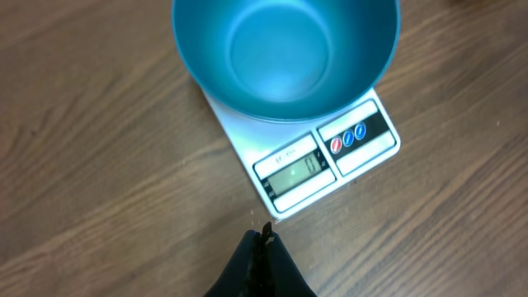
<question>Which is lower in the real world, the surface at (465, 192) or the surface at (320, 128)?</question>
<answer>The surface at (465, 192).</answer>
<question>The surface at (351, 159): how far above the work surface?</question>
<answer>1.6 centimetres.</answer>
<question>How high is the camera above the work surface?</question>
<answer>28.0 centimetres.</answer>
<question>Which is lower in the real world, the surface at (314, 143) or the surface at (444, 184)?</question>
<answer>The surface at (444, 184).</answer>
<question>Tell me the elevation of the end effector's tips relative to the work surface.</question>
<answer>18.1 centimetres.</answer>
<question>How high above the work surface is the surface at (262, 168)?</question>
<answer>2.0 centimetres.</answer>
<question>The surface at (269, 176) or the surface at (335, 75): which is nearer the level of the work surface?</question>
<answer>The surface at (269, 176).</answer>
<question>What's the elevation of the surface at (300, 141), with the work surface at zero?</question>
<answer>2.1 centimetres.</answer>
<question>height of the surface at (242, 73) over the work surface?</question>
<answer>3.9 centimetres.</answer>
